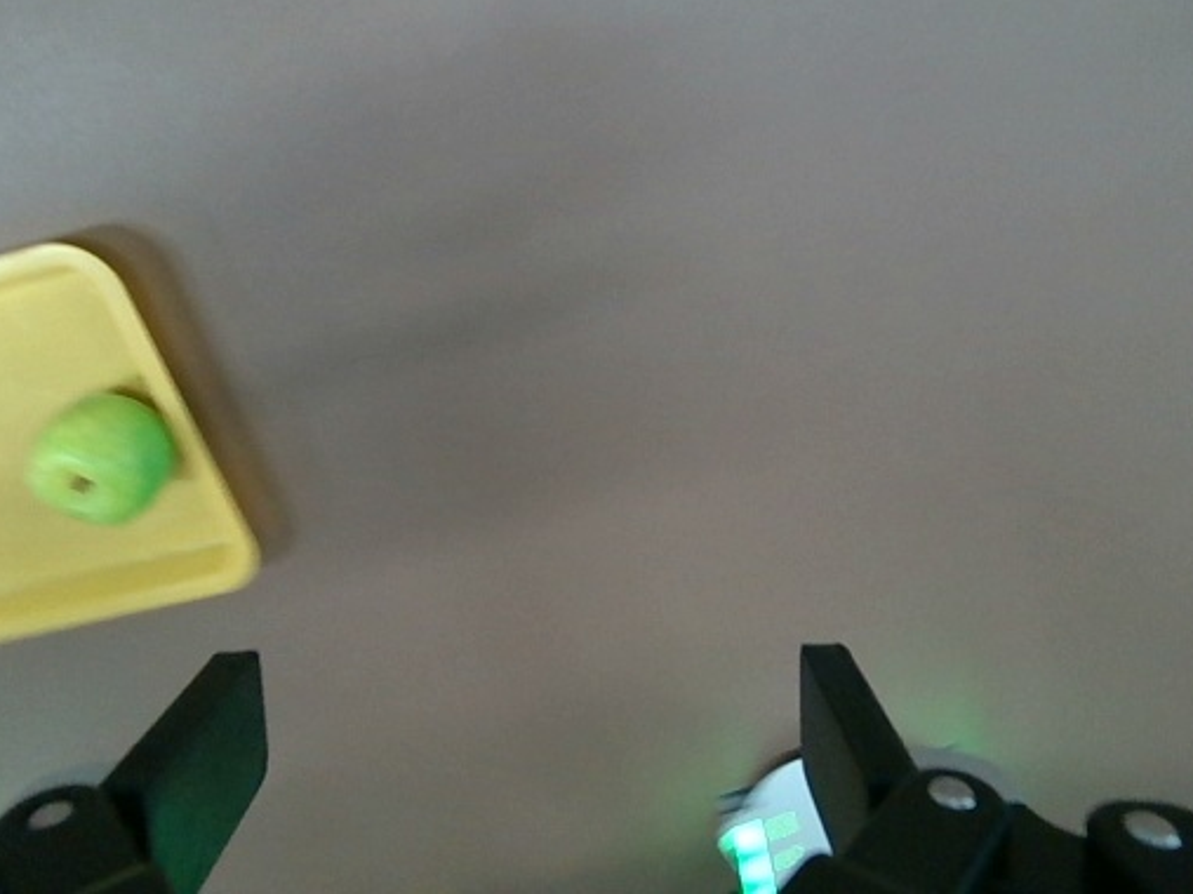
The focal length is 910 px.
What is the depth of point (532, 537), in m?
0.649
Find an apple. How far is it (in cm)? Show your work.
Pixel: (104, 457)
Edges: (58, 416), (147, 504)
Apparent size = √((147 − 58)² + (504 − 416)²) = 125 px
Real size ≈ 7.5 cm
Distance = focal length × real size ÷ apparent size = 910 × 7.5 ÷ 125 = 54.6 cm
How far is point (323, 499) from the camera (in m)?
0.642
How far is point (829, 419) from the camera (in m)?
0.605
